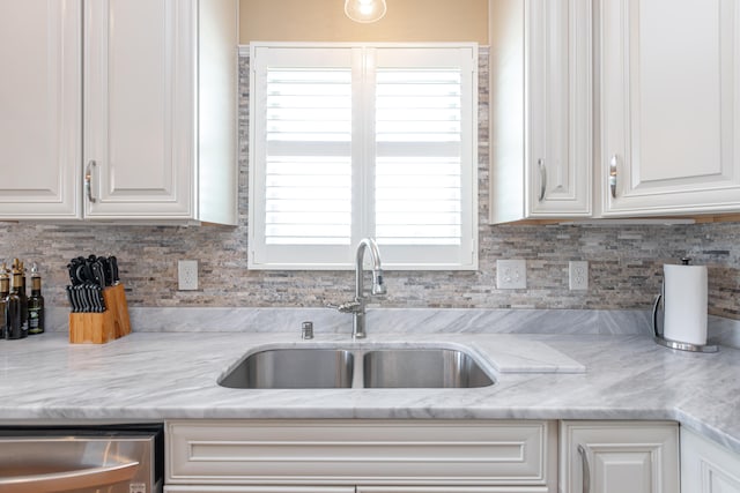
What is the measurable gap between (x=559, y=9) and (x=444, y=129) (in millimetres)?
555

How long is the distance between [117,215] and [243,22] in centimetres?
97

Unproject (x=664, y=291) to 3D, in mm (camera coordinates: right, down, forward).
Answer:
(1061, 163, 1510)

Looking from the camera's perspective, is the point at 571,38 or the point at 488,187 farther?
the point at 488,187

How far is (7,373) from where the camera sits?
1.18m

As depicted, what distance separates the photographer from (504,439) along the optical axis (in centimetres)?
100

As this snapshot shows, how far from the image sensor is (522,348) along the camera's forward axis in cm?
143

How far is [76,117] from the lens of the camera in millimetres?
1372

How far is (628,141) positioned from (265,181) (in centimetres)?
130

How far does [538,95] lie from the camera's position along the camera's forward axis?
1367 millimetres

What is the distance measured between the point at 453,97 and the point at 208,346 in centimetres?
136

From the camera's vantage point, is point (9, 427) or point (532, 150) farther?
point (532, 150)

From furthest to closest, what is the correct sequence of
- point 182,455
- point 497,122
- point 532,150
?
point 497,122 > point 532,150 > point 182,455

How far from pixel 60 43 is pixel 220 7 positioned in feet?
1.79

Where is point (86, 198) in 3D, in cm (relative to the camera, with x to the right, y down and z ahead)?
(-94, -16, 138)

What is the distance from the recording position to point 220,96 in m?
1.58

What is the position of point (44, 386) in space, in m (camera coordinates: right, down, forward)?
(-0.84, 0.36, 1.09)

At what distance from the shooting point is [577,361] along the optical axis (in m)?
1.28

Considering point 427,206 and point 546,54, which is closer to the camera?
point 546,54

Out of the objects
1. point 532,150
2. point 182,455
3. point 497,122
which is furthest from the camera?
point 497,122

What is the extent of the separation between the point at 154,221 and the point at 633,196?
156 centimetres

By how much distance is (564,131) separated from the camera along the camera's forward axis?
1377 mm

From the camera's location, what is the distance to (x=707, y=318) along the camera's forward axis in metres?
1.46
